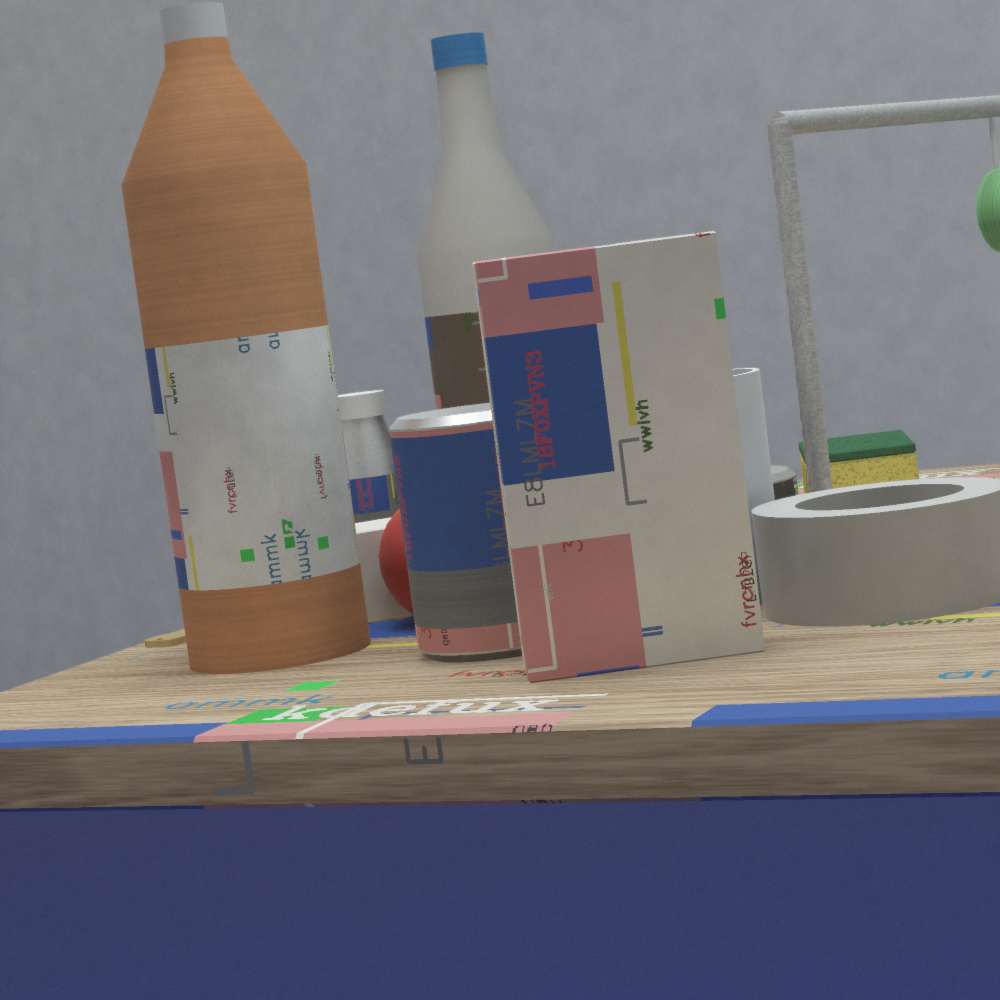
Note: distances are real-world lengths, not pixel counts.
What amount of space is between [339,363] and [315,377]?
426.1 cm

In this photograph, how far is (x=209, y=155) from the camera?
3.508ft

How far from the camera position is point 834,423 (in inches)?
183.58

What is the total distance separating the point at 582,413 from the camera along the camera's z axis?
958mm

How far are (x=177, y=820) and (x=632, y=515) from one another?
159.34 inches

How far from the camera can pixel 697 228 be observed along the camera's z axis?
476.9 centimetres

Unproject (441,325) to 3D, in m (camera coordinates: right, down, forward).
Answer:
(-0.032, -0.096, 1.285)

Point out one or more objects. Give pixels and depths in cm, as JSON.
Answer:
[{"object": "key", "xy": [166, 640], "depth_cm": 120.8}, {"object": "bottle", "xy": [240, 367], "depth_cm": 107.5}]

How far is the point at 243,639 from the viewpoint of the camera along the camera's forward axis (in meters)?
1.089

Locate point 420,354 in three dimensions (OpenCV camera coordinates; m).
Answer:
(-0.177, -0.324, 5.208)

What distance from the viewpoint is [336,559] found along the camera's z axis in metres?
1.102

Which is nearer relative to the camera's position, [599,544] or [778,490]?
[599,544]

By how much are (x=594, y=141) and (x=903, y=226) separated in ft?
2.353

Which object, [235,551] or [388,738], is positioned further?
[235,551]

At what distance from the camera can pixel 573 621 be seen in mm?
966

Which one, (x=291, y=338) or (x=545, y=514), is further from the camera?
(x=291, y=338)

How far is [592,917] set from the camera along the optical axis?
3.773 m

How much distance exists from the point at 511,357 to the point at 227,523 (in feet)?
0.644
